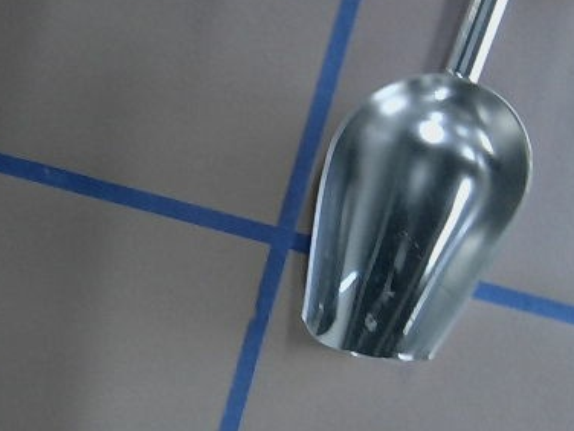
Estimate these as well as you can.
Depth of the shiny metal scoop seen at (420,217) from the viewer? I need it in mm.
I'd estimate 350 mm.
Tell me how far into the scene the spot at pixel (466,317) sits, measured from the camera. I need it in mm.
386 mm from the camera.
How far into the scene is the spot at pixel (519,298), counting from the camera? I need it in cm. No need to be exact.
Maybe 39 cm.
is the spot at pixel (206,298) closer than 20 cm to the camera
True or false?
False
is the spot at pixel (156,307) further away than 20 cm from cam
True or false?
True
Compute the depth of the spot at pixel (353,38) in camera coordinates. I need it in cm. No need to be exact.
38 cm, roughly.
